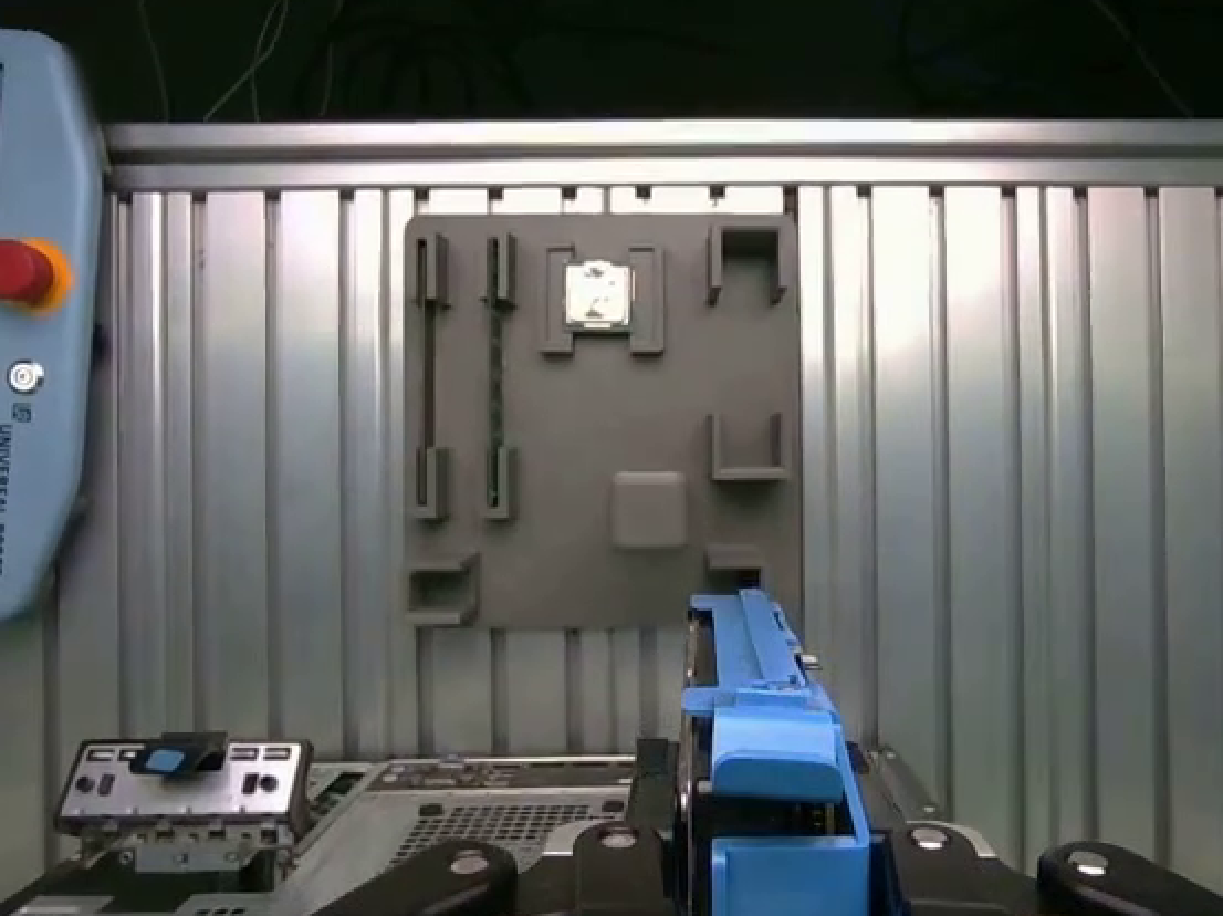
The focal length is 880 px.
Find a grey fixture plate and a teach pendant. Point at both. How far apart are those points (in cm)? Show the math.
Grey fixture plate: at (600, 419), depth ≈ 46.2 cm
Teach pendant: at (36, 297), depth ≈ 42.0 cm
Gap across the image ≈ 27.6 cm
Depth gap = 46.2 - 42.0 = 4.2 cm
Straight-line distance = √(gap across the image² + depth gap²) = √(27.6² + 4.2²) = 27.9 cm
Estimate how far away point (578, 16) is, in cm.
130.3
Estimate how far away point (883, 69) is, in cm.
131.5
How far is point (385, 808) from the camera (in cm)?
39.2
